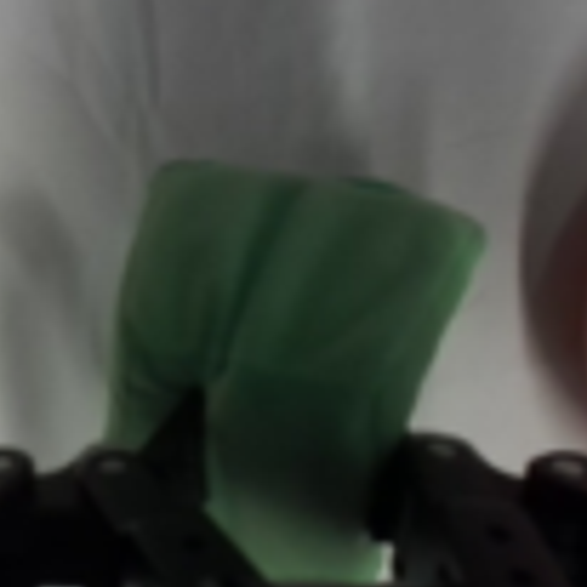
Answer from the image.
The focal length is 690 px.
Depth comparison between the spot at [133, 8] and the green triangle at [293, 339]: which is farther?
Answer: The spot at [133, 8].
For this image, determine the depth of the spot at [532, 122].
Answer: ~0.240 meters.
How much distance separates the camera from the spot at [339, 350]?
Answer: ~0.132 meters.
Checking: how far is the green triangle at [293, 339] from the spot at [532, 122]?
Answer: ~0.144 meters.
